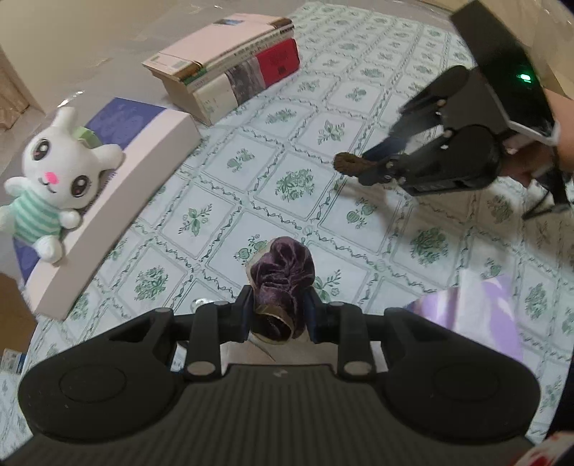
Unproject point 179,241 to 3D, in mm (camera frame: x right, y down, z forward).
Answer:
(-123, 19, 311)

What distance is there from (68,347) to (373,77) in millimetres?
665

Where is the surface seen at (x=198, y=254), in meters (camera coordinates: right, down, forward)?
(-0.095, 0.033, 0.300)

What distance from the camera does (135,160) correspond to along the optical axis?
31.4cm

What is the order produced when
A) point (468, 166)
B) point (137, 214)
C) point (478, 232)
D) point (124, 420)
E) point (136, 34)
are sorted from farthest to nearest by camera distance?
point (136, 34) → point (137, 214) → point (478, 232) → point (468, 166) → point (124, 420)

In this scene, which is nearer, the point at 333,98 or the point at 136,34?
the point at 333,98

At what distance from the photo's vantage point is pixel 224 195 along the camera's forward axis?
33.3cm

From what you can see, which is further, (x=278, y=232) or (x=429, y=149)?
(x=278, y=232)

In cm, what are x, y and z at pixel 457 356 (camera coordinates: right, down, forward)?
(4.9, 3.6, 5.6)

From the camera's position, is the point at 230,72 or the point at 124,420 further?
the point at 230,72

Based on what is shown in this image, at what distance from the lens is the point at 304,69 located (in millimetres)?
456

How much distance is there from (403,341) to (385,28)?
813 mm

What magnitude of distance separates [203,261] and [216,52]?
0.316m

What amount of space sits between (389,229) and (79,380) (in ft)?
0.967

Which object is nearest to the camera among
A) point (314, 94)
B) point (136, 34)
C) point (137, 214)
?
point (137, 214)

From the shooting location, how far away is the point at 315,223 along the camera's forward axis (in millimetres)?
298

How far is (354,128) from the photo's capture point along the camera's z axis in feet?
1.177

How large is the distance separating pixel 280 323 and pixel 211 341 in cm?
6.7

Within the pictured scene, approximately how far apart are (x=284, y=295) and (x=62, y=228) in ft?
1.072

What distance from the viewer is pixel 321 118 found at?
14.82 inches

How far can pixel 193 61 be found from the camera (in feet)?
1.118

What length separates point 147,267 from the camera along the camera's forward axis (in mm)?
301

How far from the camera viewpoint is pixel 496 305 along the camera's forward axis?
160 mm
